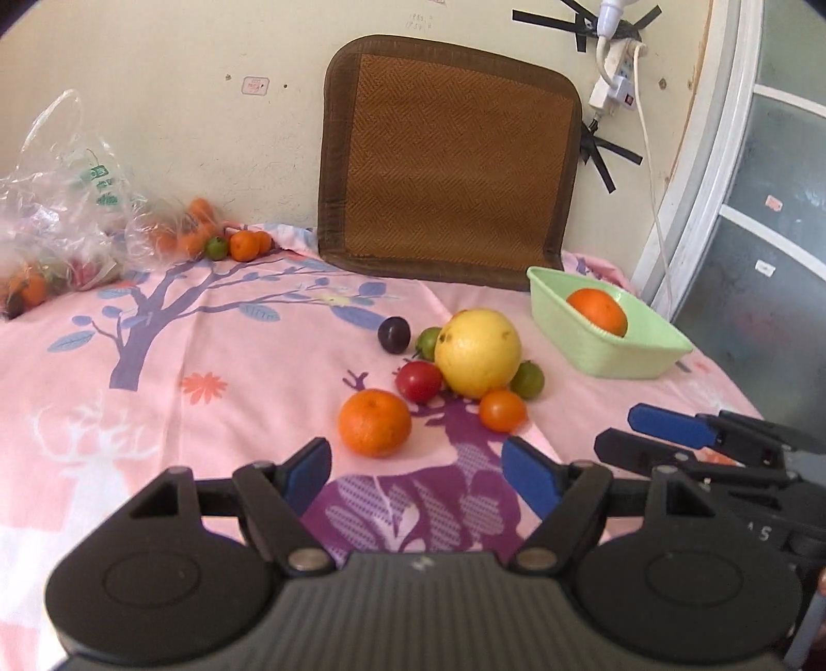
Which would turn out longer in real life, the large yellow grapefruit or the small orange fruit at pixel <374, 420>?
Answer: The large yellow grapefruit
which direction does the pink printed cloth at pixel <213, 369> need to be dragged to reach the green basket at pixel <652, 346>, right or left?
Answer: Right
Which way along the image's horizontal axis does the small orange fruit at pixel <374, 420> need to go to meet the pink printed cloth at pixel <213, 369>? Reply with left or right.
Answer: Left
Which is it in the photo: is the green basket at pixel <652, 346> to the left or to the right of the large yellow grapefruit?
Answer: Right
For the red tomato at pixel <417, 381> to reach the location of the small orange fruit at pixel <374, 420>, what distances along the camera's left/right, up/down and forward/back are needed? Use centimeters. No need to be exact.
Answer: Left 2 cm / down 2 cm / back 5 cm
